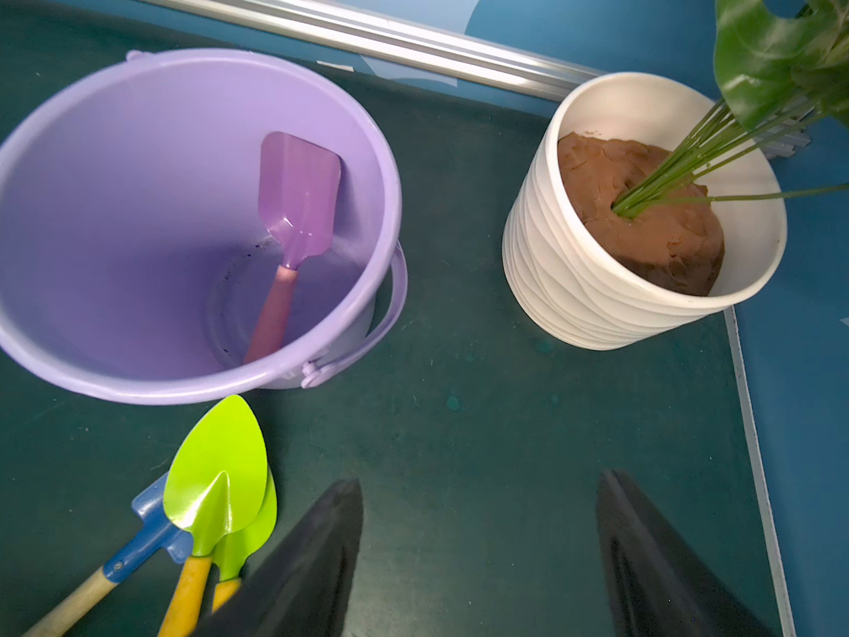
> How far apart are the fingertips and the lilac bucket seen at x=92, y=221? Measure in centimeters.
29.7 cm
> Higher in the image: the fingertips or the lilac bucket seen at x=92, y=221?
the lilac bucket seen at x=92, y=221
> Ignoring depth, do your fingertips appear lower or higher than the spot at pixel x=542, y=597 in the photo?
higher
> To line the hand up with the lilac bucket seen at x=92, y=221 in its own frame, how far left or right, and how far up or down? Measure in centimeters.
24.6 cm to the left; 2.8 cm up
